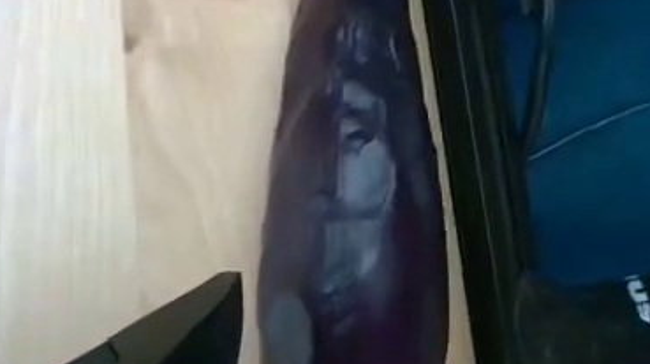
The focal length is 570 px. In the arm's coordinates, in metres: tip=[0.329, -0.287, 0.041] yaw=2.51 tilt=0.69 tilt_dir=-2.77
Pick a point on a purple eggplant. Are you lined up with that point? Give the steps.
Purple eggplant: at (354, 213)
Going straight down, the gripper lands at: (334, 303)
Gap right in the image: about 0.004 m
Gap up in the image: about 0.020 m
Image right, in the arm's axes = (cos(yaw), sin(yaw)) = (cos(2.51), sin(2.51)) = (-0.807, 0.590)
Image up, in the arm's axes = (-sin(yaw), cos(yaw)) = (-0.590, -0.807)
Move = gap right * image right + gap up * image up = 0.004 * (-0.807, 0.590) + 0.020 * (-0.590, -0.807) = (-0.015, -0.014) m
Goal = tip + move = (0.329, -0.287) + (-0.015, -0.014) = (0.314, -0.301) m
Distance to move = sqrt((-0.015)^2 + (-0.014)^2) = 0.021 m
Lined up (within 0.02 m)? 0.021 >= 0.02, so no
